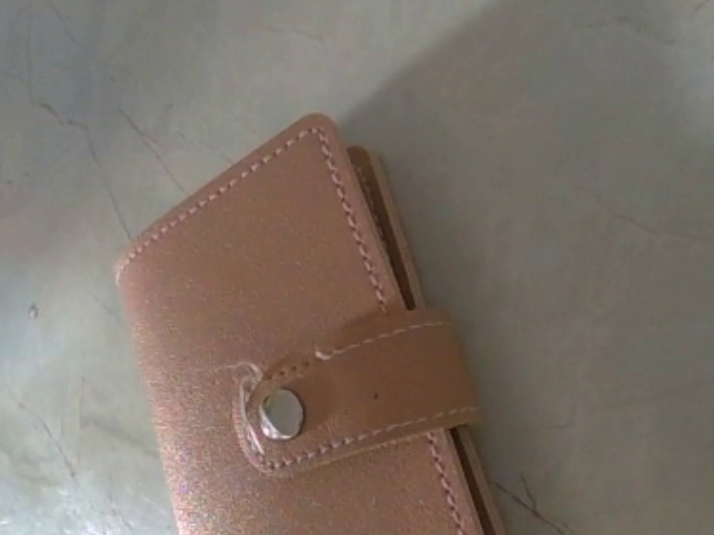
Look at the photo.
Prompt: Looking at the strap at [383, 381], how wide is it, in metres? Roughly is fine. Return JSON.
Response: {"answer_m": 0.02}

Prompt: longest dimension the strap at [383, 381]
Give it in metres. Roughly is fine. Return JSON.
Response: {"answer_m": 0.05}

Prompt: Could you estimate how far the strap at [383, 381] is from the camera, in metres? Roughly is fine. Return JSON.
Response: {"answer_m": 0.14}

